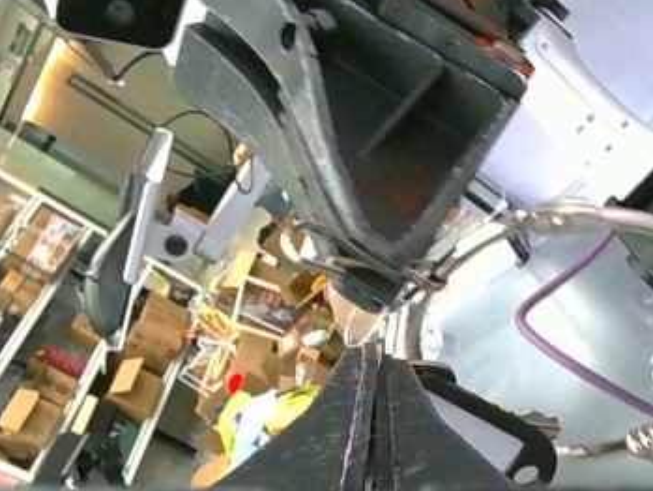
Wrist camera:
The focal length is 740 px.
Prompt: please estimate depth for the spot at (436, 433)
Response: 0.10 meters.

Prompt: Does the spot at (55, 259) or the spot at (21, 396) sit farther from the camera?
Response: The spot at (55, 259).

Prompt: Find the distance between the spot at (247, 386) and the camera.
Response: 3.24 meters.

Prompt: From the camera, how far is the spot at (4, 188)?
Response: 4.02 meters.

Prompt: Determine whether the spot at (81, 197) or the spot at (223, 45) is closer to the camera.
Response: The spot at (223, 45).

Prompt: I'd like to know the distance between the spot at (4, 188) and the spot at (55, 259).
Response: 0.50 meters.

